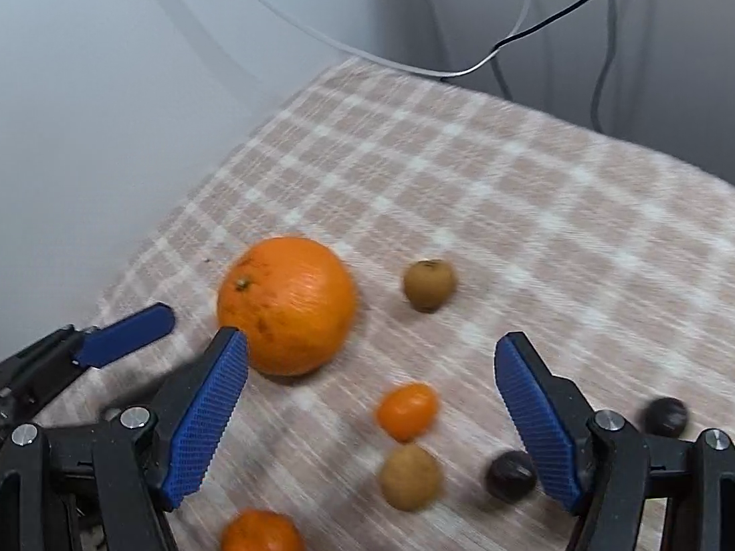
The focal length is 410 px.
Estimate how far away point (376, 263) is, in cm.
23.4
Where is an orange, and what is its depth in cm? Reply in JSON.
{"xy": [288, 293], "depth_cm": 18.1}
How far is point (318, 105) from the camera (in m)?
0.34
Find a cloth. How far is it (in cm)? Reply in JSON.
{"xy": [649, 279], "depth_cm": 17.2}
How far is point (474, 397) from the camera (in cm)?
17.3
